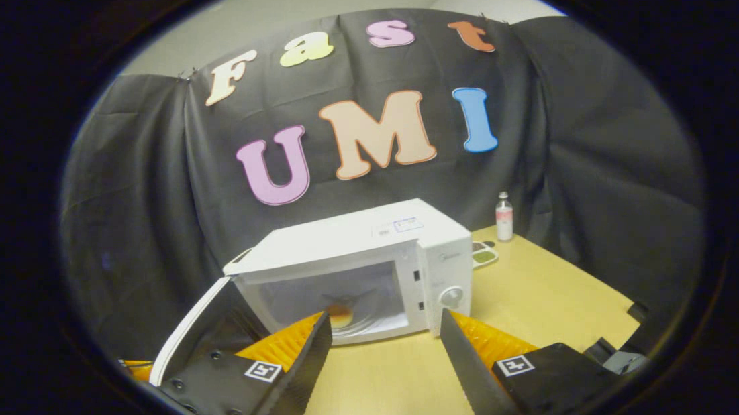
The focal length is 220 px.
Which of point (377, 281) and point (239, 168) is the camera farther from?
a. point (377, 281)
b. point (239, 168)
b. point (239, 168)
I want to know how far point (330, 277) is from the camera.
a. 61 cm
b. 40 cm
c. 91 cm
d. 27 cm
a. 61 cm
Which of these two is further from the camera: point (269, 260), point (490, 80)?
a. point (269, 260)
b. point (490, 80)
b. point (490, 80)
